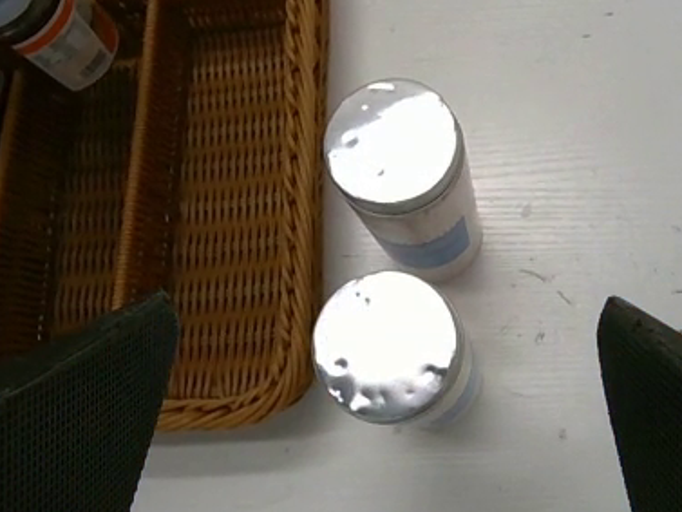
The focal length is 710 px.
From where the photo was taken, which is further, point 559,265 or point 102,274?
point 102,274

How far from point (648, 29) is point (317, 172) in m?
0.230

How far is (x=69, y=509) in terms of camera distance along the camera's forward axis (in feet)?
0.366

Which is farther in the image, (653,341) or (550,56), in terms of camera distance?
(550,56)

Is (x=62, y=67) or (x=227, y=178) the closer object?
(x=62, y=67)

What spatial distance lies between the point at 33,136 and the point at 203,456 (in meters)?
0.228

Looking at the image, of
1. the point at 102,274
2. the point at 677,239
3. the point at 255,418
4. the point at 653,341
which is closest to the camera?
the point at 653,341

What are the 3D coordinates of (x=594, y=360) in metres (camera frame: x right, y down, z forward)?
(0.143, 0.059, 0.390)

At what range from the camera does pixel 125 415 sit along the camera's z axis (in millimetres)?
132

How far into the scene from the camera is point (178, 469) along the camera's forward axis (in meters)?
0.433

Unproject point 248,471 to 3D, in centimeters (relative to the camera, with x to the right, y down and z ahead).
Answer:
(-5.2, 12.5, 42.2)

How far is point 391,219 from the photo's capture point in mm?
301

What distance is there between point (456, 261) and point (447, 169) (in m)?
0.114

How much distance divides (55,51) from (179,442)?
233 millimetres

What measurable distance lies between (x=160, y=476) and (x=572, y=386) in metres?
0.247

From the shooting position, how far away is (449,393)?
27.8cm

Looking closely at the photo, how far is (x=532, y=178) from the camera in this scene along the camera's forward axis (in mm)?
423

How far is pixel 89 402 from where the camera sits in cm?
11.7

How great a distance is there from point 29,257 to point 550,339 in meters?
0.322

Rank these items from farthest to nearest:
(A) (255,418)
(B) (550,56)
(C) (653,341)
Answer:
(B) (550,56)
(A) (255,418)
(C) (653,341)

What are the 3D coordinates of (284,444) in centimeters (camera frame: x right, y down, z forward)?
(-3.2, 10.9, 42.2)

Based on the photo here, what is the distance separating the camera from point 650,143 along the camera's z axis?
411 millimetres

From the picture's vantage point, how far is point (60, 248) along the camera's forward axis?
0.481m
